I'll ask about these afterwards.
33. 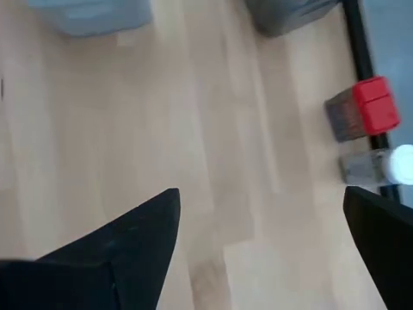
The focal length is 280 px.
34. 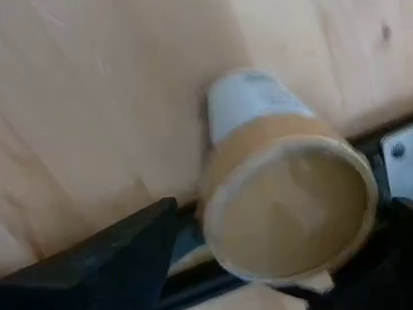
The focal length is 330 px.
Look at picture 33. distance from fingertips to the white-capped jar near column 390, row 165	9.9in
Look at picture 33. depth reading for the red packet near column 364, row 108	13.1in
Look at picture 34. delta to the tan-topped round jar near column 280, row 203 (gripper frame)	0.1in to the left / 0.2in up / 0.0in back
